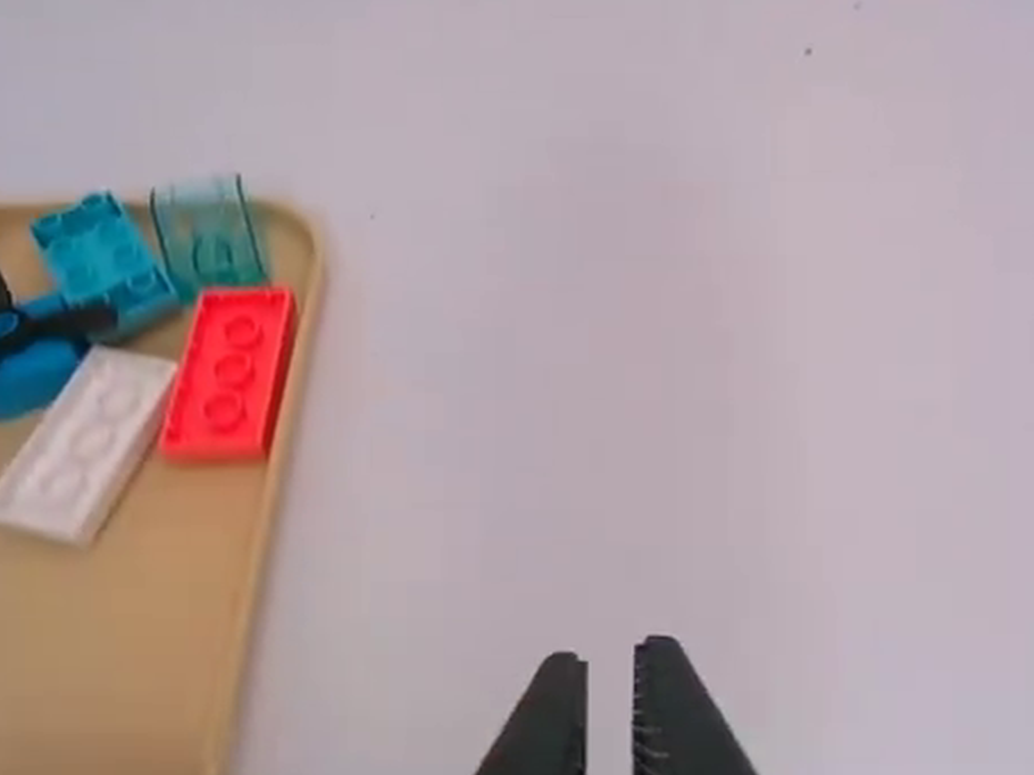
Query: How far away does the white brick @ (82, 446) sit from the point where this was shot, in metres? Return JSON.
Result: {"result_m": 0.275}
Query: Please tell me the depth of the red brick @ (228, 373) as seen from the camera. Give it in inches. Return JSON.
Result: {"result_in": 11.6}
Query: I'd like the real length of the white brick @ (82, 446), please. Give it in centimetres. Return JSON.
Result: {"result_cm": 6.5}
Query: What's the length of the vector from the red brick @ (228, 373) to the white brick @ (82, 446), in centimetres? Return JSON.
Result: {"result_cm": 4.8}
